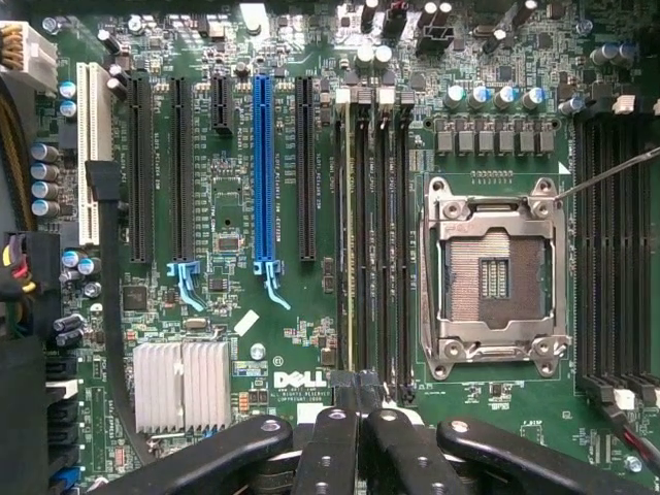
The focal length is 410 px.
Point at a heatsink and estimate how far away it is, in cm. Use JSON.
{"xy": [182, 378], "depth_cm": 19.8}
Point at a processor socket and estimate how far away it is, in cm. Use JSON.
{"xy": [493, 252], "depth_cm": 20.6}
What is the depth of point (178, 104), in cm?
19.7
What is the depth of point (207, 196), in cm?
20.5
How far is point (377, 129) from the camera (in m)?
0.202
